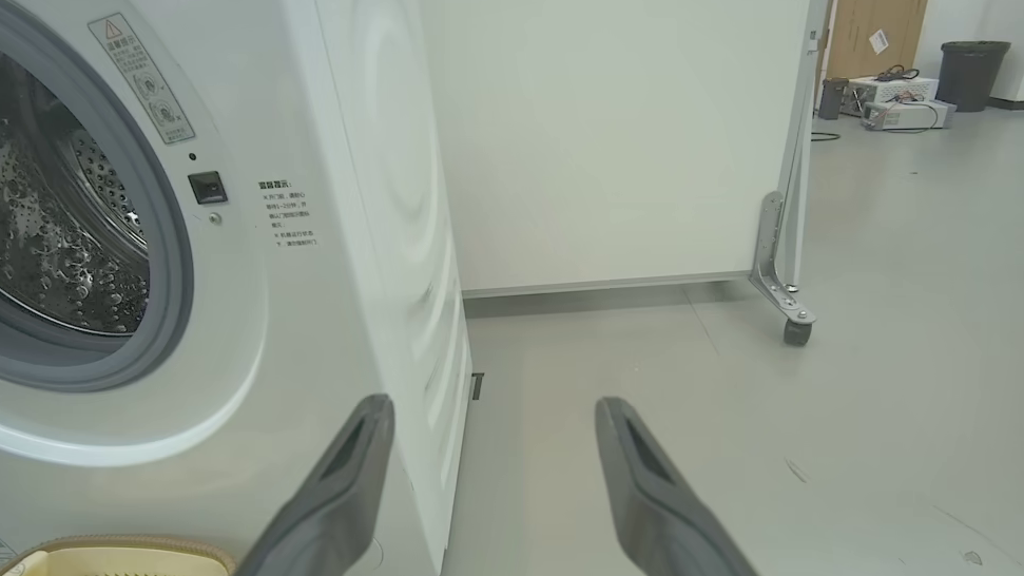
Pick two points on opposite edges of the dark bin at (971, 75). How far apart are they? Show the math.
Physical size ≈ 20.6 cm
Endpoints: (941, 71), (994, 78)
Apparent size = √((994 − 941)² + (78 − 71)²) = 53 px
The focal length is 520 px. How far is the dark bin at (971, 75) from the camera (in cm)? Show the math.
Depth = focal length × physical size ÷ apparent size = 520 × 20.6 ÷ 53 = 202.1 cm
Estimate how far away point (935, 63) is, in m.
2.251
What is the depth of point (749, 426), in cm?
69.4
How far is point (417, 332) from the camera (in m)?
0.496
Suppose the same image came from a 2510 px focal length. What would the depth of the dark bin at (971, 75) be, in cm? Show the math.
Depth = focal length × physical size ÷ apparent size = 2510 × 20.6 ÷ 53 = 975.6 cm
